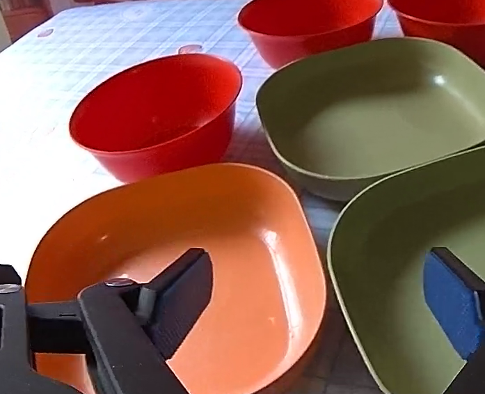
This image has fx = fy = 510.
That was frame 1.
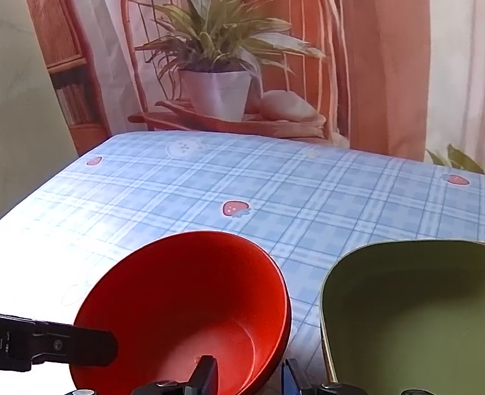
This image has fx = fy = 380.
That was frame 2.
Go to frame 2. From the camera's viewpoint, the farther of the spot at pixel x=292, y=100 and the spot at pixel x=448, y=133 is the spot at pixel x=292, y=100.
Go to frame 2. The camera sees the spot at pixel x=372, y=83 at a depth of 49.3 cm.
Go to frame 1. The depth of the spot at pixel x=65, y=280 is 24.6 cm.
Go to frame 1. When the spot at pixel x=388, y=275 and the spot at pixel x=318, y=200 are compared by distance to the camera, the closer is the spot at pixel x=388, y=275.
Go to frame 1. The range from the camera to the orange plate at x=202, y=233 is 27.6 cm.
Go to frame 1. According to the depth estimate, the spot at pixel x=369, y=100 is 35.9 cm from the camera.
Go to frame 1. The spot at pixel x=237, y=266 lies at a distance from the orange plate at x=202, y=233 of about 2.6 cm.
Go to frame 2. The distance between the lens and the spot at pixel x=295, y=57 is 53.2 cm.
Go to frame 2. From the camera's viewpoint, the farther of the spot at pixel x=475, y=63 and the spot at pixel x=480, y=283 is the spot at pixel x=475, y=63.
